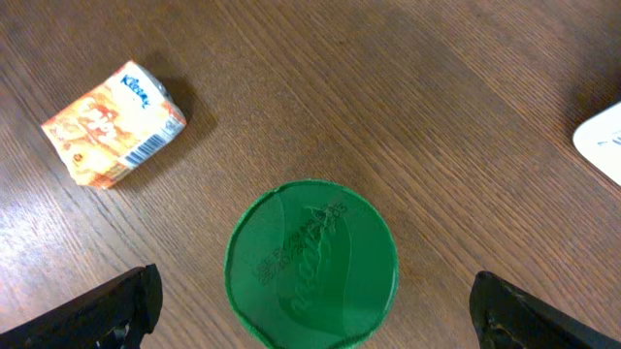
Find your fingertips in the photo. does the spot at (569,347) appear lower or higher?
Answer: lower
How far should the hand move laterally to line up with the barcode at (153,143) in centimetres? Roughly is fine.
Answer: 10 cm to the left
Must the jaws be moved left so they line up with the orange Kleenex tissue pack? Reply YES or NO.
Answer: YES
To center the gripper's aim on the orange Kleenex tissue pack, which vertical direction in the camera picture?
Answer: up
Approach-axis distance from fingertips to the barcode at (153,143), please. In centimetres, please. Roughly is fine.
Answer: 12 cm
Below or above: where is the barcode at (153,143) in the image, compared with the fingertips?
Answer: above
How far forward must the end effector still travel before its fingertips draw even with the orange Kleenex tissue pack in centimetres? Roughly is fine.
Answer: 12 cm
